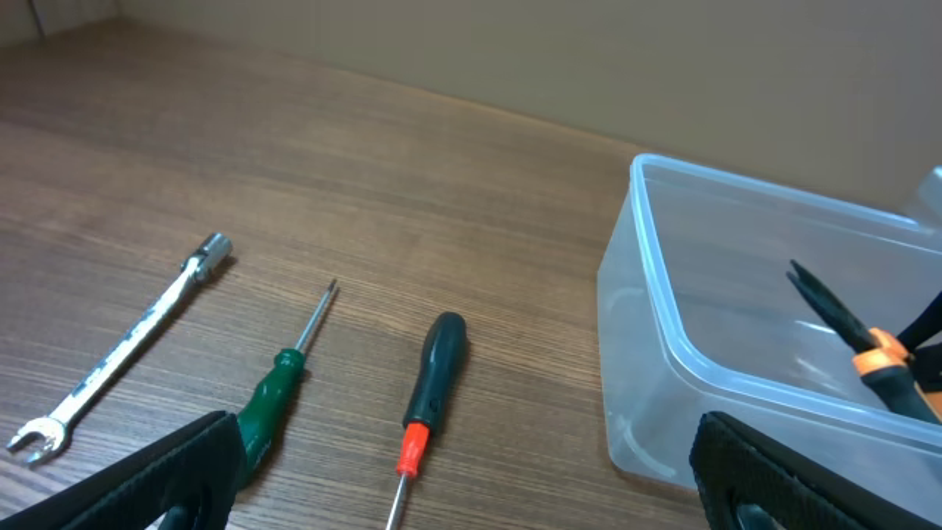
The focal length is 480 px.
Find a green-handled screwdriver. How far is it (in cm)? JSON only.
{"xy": [262, 412], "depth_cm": 22.0}
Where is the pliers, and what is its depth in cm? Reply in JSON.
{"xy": [898, 365], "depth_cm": 24.9}
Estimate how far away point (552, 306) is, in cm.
33.0
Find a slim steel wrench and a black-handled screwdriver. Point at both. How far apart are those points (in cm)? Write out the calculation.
Slim steel wrench: at (50, 427), depth ≈ 20.5 cm
Black-handled screwdriver: at (446, 339), depth ≈ 26.9 cm
Gap in the image plane ≈ 17.1 cm
Depth gap = 26.9 - 20.5 = 6.4 cm
Distance = sqrt(gap in the image plane^2 + depth gap^2) = sqrt(17.1^2 + 6.4^2) = 18.3 cm
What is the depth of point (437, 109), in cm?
54.3
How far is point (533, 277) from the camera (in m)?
0.350
